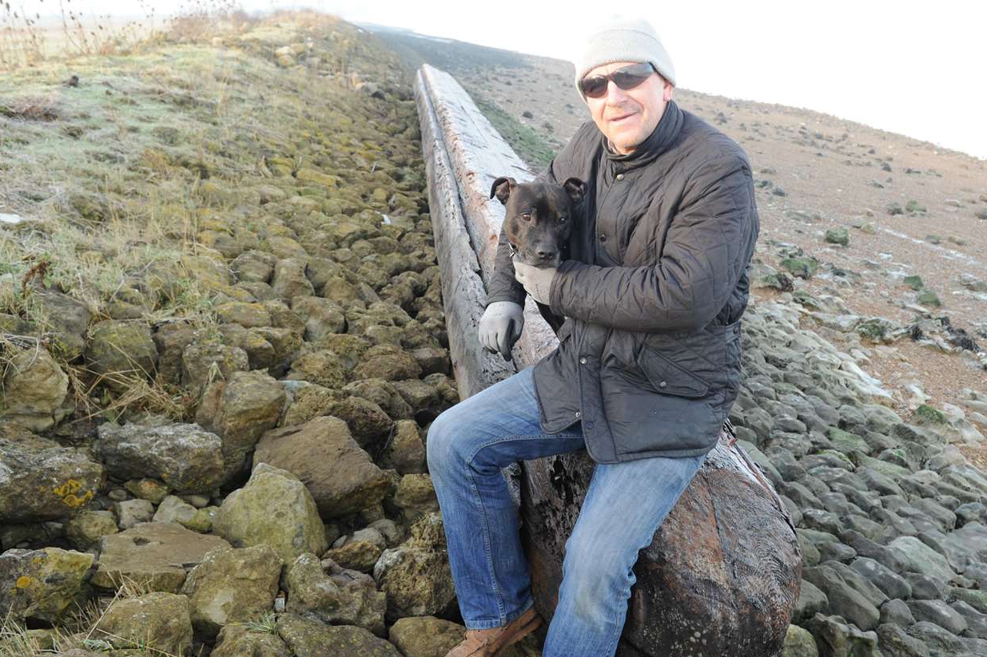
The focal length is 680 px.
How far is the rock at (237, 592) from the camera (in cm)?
220.1
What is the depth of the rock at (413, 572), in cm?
246.7
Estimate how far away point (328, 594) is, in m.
2.275
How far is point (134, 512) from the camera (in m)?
2.514
